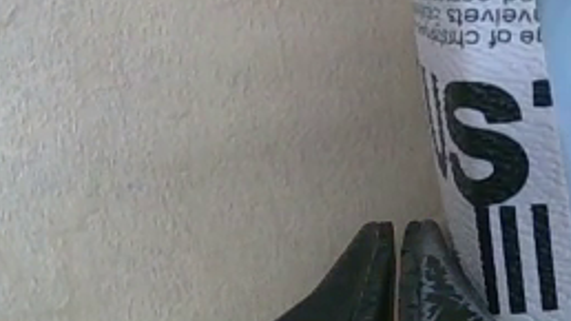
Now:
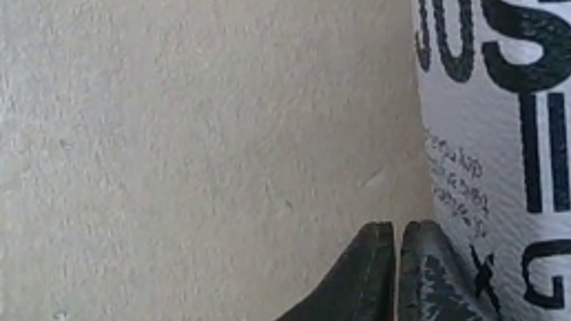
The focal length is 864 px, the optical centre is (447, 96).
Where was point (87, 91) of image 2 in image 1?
[156, 135]
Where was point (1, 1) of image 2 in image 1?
[72, 44]
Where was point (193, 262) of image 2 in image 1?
[256, 304]
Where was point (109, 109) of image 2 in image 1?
[177, 152]
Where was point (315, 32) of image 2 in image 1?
[379, 76]
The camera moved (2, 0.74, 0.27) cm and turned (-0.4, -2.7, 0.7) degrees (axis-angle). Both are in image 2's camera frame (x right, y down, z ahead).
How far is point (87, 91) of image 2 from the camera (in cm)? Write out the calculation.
Match in image 1: (156, 135)
Lens distortion: small
Without the rotation = (156, 135) rotated by (0.4, 2.7, -0.7) degrees = (201, 132)
Disparity in x = 201 - 87 = 114 px
Pixels from centre = 201 - 447 = -246 px
Depth = (focal length · move right - pixels from centre · move ahead) / disparity = (864 · 2 - (-246) · 0.27) / 114 = (1728 - (-66.42)) / 114 = 1794.42 / 114 = 15.7 cm
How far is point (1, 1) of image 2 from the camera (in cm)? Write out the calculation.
Match in image 1: (72, 44)
Lens distortion: small
Without the rotation = (72, 44) rotated by (0.4, 2.7, -0.7) degrees = (119, 43)
Disparity in x = 119 - 1 = 118 px
Pixels from centre = 119 - 447 = -328 px
Depth = (focal length · move right - pixels from centre · move ahead) / disparity = (864 · 2 - (-328) · 0.27) / 118 = (1728 - (-88.56)) / 118 = 1816.56 / 118 = 15.4 cm
